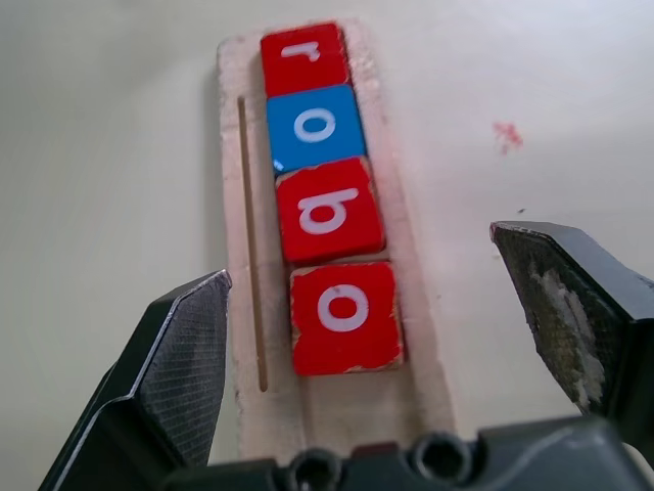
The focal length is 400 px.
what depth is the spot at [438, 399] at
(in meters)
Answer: About 0.107 meters
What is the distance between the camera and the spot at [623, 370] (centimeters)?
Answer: About 6.0 centimeters
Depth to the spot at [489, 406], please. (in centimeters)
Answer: About 11.1 centimeters
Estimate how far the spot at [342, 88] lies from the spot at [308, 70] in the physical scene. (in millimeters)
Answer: About 15 millimeters
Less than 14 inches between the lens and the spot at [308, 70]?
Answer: Yes
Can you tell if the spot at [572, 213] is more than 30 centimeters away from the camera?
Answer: No
